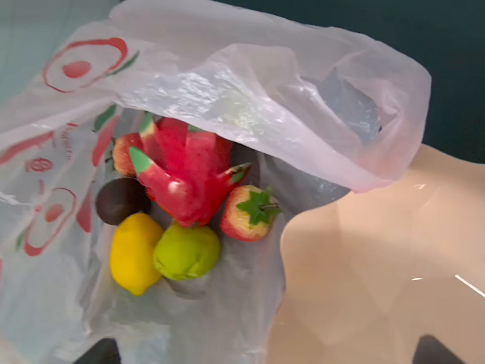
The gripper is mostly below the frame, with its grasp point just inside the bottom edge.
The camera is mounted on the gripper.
Give me the range from the camera to the dragon fruit at (189, 174). Reply in plain English. -> The estimated depth of the dragon fruit at (189, 174) from the camera is 28.4 centimeters.
Give me the range from the camera to the strawberry at (247, 213). Reply in plain English. -> The estimated depth of the strawberry at (247, 213) from the camera is 28.0 centimeters.
Give me the range from the camera to the lemon at (133, 253). Reply in plain English. -> The estimated depth of the lemon at (133, 253) from the camera is 34.0 centimeters.
Give me the range from the camera to the green fruit at (187, 251). Reply in plain English. -> The estimated depth of the green fruit at (187, 251) from the camera is 30.2 centimeters.
Give me the range from the camera to the dark round fruit at (120, 199). Reply in plain English. -> The estimated depth of the dark round fruit at (120, 199) from the camera is 36.5 centimeters.
Is it a move to the right to line the TCP up with the green fruit at (187, 251)? True or false? -> false
